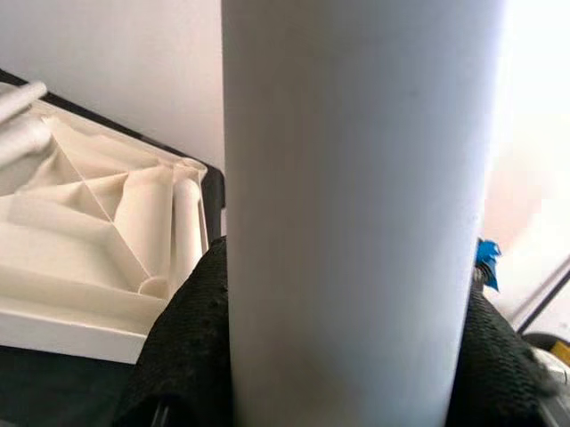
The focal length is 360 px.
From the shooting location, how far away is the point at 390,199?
0.05 meters

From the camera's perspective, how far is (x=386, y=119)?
0.160 ft

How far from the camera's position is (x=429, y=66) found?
0.05 meters

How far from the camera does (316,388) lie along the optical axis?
0.06 metres

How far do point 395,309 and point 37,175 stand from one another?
508 millimetres

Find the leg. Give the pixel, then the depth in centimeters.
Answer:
(356, 214), 5.2 centimeters

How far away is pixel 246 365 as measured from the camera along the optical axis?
5.8cm

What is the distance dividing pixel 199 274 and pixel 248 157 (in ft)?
0.10

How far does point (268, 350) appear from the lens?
56 mm

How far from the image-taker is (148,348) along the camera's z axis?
0.198 feet

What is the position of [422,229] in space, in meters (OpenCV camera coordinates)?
(0.020, 0.002, 0.054)

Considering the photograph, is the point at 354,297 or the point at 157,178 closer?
the point at 354,297

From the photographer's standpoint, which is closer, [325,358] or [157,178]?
[325,358]

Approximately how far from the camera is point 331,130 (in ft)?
0.16

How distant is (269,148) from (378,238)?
0.02 m

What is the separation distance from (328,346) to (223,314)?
19 millimetres

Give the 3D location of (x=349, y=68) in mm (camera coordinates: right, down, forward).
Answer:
(8, -19, 47)
